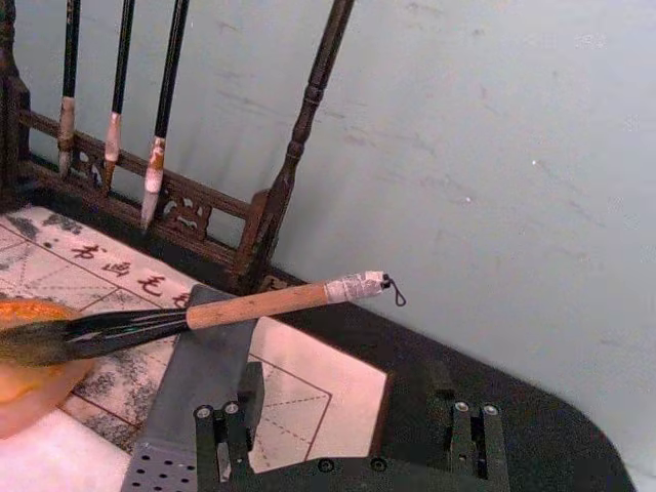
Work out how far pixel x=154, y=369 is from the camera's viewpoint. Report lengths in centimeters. I'd say 28.5 cm.
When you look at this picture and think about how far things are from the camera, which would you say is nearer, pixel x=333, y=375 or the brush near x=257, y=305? The brush near x=257, y=305 is closer to the camera.
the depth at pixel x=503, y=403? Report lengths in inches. 15.2 in, roughly.
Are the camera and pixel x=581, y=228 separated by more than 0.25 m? yes
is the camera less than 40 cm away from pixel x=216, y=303 yes
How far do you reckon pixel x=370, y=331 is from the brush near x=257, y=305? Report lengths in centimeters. Close to 21.6 cm.
